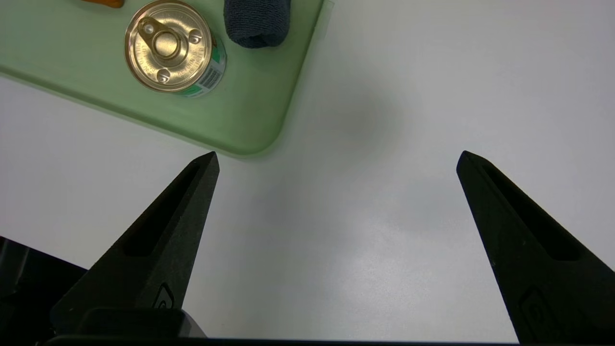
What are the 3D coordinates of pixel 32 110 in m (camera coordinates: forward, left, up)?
(0.273, 0.245, 0.057)

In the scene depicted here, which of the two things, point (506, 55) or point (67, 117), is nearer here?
point (506, 55)

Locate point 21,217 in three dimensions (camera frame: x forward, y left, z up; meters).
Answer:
(0.280, 0.261, -0.038)

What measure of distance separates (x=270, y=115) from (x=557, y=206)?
0.23 meters

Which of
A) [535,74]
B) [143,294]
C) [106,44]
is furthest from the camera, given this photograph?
[106,44]

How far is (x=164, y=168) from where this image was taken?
0.26 meters

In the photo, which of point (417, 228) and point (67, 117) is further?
point (67, 117)

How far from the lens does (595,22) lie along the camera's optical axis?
230 mm

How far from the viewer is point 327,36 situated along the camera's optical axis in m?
0.25

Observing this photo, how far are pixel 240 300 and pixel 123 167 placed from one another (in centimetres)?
15.2

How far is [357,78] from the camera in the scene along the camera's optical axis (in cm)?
24.7

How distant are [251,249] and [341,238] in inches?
3.00

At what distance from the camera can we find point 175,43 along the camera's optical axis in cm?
22.1

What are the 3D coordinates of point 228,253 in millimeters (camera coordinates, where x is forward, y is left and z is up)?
(263, 69, -66)

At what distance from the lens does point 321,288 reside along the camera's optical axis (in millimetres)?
257

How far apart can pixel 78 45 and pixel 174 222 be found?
0.27 meters

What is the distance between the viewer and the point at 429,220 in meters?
0.25

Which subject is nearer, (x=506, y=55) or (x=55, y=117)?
(x=506, y=55)

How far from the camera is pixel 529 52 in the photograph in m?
0.23

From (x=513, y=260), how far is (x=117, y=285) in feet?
0.31

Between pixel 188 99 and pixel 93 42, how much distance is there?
9.7 centimetres

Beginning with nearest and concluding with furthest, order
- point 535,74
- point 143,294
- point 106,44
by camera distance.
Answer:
1. point 143,294
2. point 535,74
3. point 106,44

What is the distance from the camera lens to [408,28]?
0.24 metres
